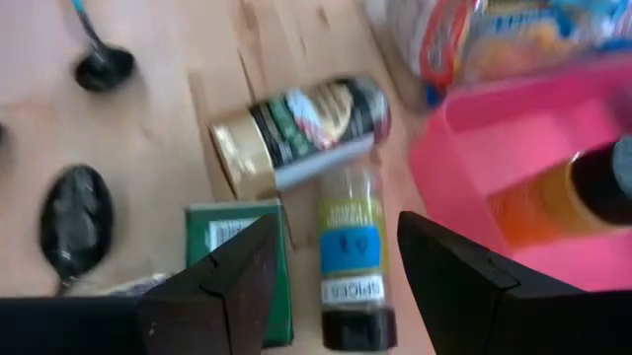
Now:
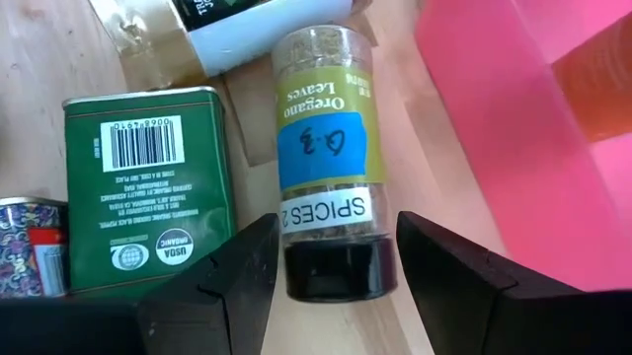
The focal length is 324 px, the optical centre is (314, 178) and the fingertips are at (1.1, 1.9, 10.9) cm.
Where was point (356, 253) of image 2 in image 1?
[372, 319]
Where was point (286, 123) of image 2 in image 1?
[329, 229]
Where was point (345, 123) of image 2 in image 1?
[368, 233]
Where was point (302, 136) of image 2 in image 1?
[340, 239]
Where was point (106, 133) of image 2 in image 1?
[212, 228]
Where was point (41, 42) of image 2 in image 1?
[156, 156]
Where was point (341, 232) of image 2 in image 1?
[364, 305]
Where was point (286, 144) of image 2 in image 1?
[328, 243]
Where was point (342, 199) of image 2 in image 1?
[365, 283]
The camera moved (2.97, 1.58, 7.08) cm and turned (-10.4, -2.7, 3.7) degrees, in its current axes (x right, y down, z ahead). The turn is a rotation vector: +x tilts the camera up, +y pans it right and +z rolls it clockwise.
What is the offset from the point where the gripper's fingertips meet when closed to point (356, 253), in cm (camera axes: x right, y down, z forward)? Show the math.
In image 1: (372, 319)
Lens distortion: small
With the camera's turn undone = (372, 319) rotated by (10.4, 2.7, -3.7) degrees = (391, 250)
Parallax in x = 391 − 356 = 35 px
Pixels from centre = 391 − 314 = 77 px
Depth = (focal length × move right − pixels from centre × move ahead) ÷ parallax = (324 × 2.97 − 77 × 7.08) ÷ 35 = (962.28 − 545.16) ÷ 35 = 417.12 ÷ 35 = 11.9 cm
Right of the camera = (x − centre x) × depth ÷ focal length = (356 − 314) × 11.9 ÷ 324 = 1.5 cm
Down from the camera = (y − centre y) × depth ÷ focal length = (253 − 178) × 11.9 ÷ 324 = 2.8 cm
Offset = (right, down, depth) − fingertips = (1.5, 2.8, 11.9) − (1.1, 1.9, 10.9) = (0.4, 0.9, 1.0) cm
Between the fingers? maybe
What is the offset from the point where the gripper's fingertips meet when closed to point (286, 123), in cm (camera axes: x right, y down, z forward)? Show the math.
In image 1: (329, 229)
Lens distortion: small
With the camera's turn undone = (329, 229) rotated by (10.4, 2.7, -3.7) degrees = (345, 168)
Parallax in x = 345 − 286 = 59 px
Pixels from centre = 345 − 314 = 31 px
Depth = (focal length × move right − pixels from centre × move ahead) ÷ parallax = (324 × 2.97 − 31 × 7.08) ÷ 59 = (962.28 − 219.48) ÷ 59 = 742.8 ÷ 59 = 12.6 cm
Right of the camera = (x − centre x) × depth ÷ focal length = (286 − 314) × 12.6 ÷ 324 = -1.1 cm
Down from the camera = (y − centre y) × depth ÷ focal length = (123 − 178) × 12.6 ÷ 324 = -2.1 cm
Offset = (right, down, depth) − fingertips = (-1.1, -2.1, 12.6) − (1.1, 1.9, 10.9) = (-2.2, -4.0, 1.7) cm
Between the fingers? no
